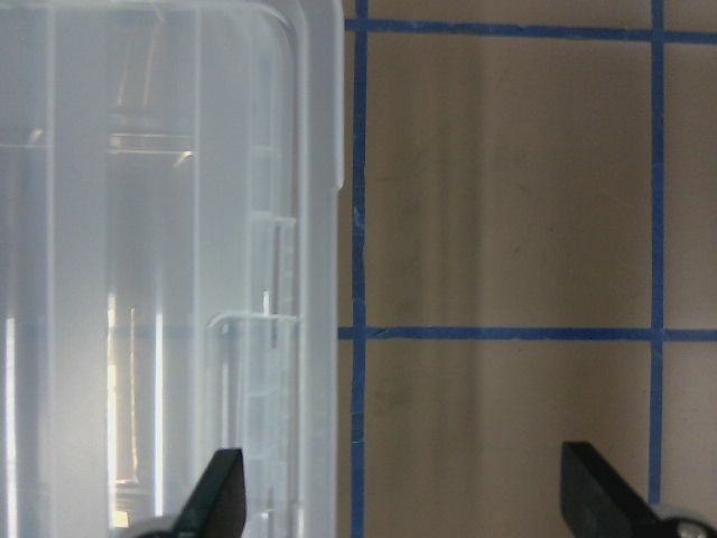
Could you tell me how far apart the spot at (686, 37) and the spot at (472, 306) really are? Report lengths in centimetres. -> Roughly 27.7cm.
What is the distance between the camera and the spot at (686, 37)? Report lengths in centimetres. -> Roughly 41.3cm.
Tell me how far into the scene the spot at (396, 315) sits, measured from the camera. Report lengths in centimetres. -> Roughly 40.3cm.
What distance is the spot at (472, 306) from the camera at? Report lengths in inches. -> Roughly 16.0in.
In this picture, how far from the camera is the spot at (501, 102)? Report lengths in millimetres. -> Roughly 406mm.
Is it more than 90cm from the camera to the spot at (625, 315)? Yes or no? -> No.
